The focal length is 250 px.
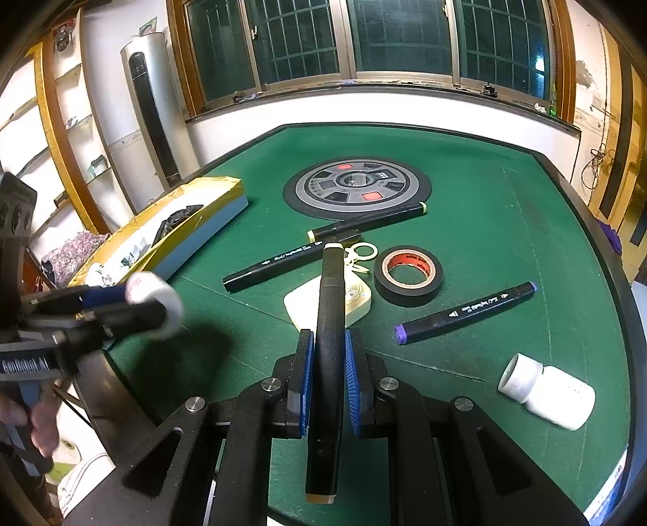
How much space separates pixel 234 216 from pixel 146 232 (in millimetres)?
174

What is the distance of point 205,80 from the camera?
4.360ft

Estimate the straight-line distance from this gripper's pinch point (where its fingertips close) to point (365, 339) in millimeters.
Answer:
49

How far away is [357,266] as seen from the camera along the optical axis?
0.22 metres

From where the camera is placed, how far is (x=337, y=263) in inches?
5.31

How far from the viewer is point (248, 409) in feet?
0.21

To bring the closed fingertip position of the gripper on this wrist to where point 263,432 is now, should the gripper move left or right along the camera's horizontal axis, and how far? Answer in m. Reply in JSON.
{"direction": "left", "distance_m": 0.018}

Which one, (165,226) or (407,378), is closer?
(407,378)

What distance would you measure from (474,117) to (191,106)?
193.2 cm

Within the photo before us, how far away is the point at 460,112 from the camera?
90.6 cm

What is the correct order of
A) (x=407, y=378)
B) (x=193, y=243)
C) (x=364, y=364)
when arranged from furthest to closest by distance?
(x=193, y=243)
(x=407, y=378)
(x=364, y=364)

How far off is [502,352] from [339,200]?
25.1cm

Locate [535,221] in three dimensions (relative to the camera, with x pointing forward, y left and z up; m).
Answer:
(0.236, -0.281, 0.069)

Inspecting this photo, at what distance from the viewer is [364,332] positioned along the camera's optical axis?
0.567 feet

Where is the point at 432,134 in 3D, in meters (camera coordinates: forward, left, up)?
(0.513, -0.272, 0.348)

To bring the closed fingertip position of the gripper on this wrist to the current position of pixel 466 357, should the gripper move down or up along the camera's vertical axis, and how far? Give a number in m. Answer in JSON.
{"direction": "down", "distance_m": 0.022}

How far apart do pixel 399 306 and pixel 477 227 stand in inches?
5.91

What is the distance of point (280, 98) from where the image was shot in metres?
1.22

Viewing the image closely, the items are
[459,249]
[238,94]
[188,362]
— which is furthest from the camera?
[238,94]

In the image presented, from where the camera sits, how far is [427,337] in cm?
15.8

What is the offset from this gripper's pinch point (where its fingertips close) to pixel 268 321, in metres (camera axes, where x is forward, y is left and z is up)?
(0.061, 0.046, -0.002)

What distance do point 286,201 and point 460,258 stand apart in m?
0.23

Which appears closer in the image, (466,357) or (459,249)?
(466,357)

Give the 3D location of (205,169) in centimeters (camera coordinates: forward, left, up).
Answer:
(50.5, 28.4, 24.6)

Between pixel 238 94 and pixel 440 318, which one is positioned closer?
pixel 440 318

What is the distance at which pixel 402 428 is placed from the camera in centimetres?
5.6
